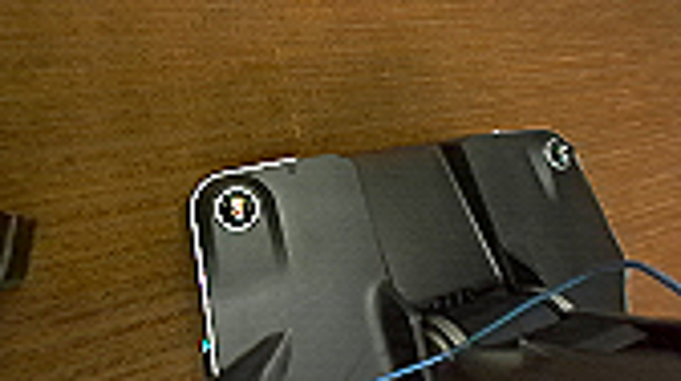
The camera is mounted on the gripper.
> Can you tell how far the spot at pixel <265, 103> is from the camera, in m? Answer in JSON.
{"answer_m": 0.720}
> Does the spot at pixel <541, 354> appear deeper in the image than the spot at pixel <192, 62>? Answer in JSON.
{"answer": false}
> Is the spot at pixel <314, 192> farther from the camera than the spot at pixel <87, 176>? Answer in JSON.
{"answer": false}
